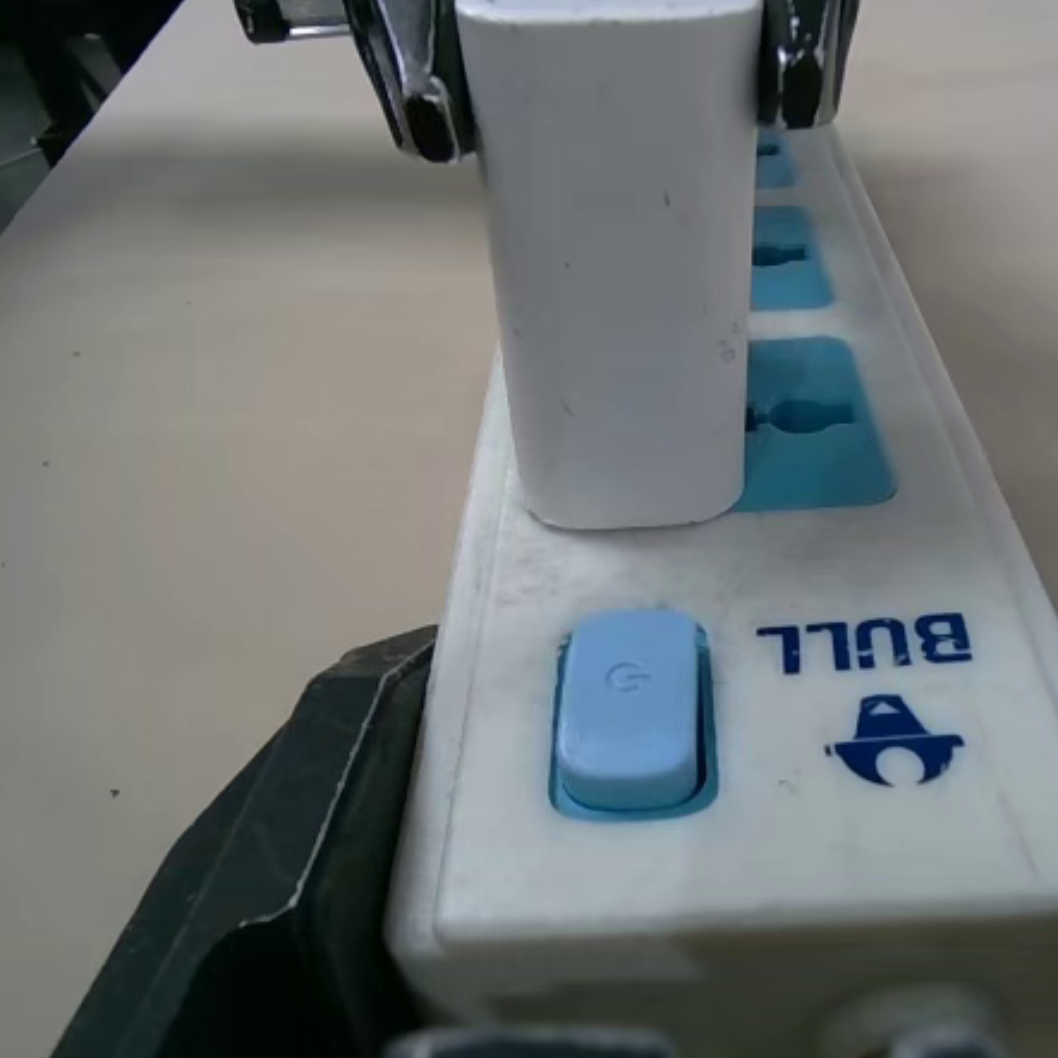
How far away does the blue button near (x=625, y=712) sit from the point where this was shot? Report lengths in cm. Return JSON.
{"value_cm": 6.8}
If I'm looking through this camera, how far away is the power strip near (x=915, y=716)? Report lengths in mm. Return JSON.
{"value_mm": 71}
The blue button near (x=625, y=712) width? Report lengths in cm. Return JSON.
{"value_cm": 1.0}
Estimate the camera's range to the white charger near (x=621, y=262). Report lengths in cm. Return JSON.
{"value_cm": 7.3}
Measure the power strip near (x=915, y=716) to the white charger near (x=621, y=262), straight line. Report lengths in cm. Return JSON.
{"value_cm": 4.1}
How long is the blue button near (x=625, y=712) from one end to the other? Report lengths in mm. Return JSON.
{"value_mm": 16}
